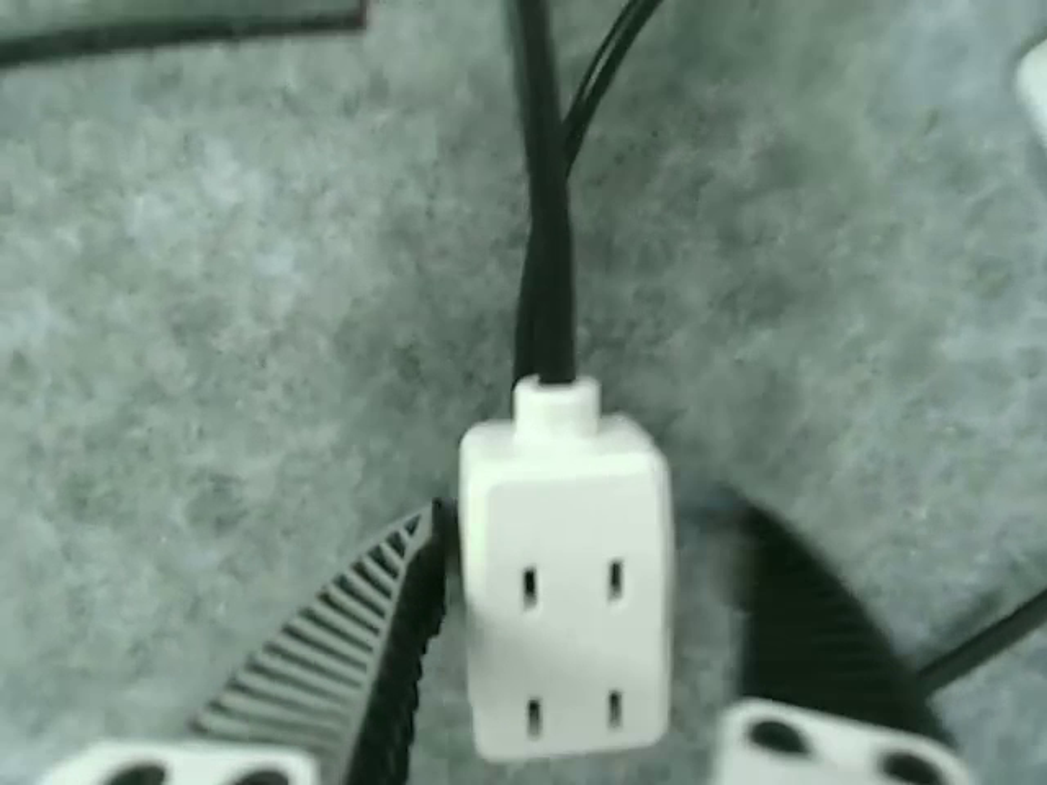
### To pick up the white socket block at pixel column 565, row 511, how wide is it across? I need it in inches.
About 1.1 in, judging by the image.

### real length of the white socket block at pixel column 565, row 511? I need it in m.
Roughly 0.053 m at its longest.

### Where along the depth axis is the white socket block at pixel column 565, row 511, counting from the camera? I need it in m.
Looks like 0.099 m.

